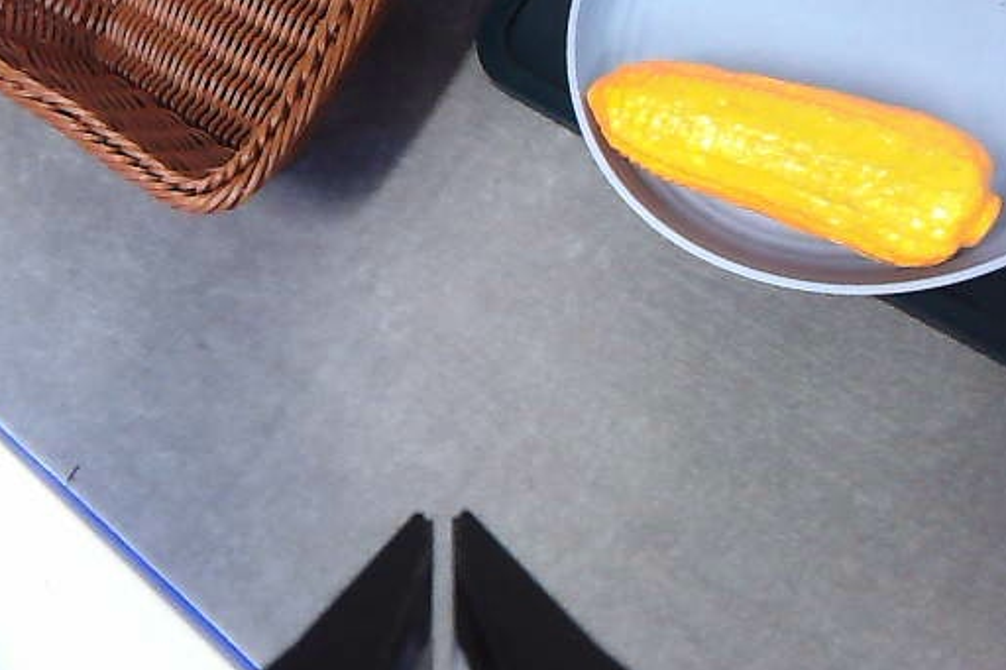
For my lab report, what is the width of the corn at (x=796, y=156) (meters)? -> 0.044
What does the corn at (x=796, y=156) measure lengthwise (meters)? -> 0.135
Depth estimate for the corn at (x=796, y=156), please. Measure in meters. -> 0.283
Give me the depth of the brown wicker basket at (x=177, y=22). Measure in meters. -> 0.428
